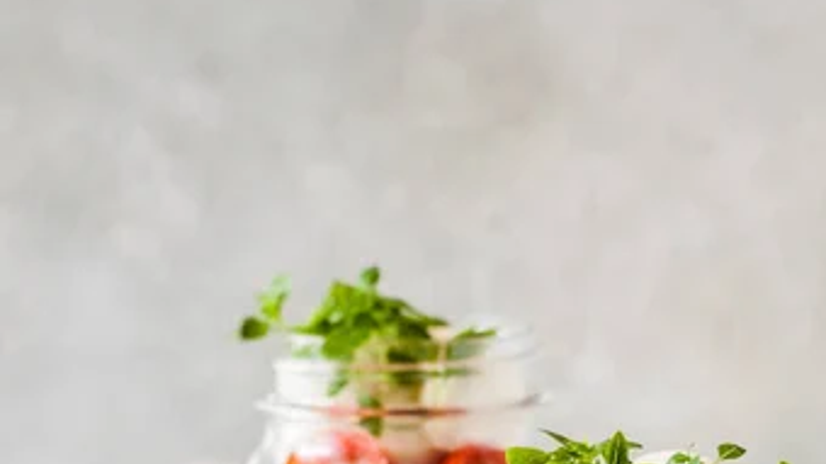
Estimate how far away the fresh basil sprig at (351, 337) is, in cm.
91.1
